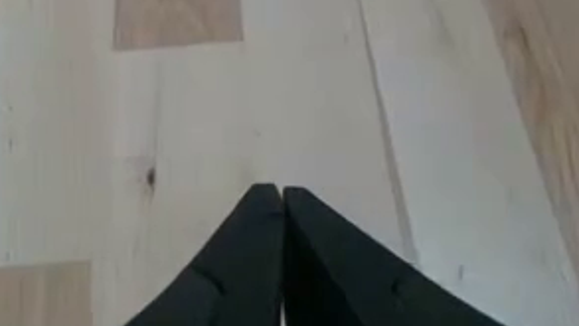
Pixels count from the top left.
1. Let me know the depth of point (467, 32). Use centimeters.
The depth is 23 centimeters.
